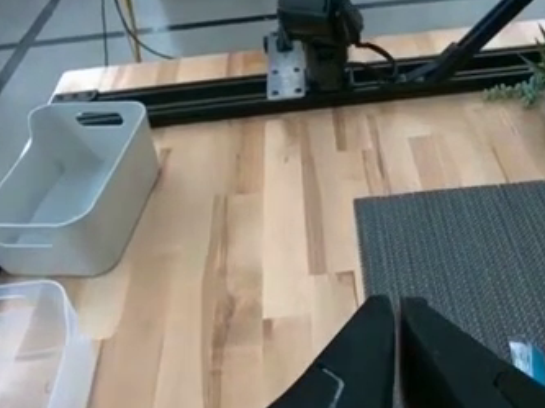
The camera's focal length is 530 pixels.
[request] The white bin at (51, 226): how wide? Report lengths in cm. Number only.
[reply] 22.1
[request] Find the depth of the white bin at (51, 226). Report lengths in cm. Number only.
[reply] 46.6
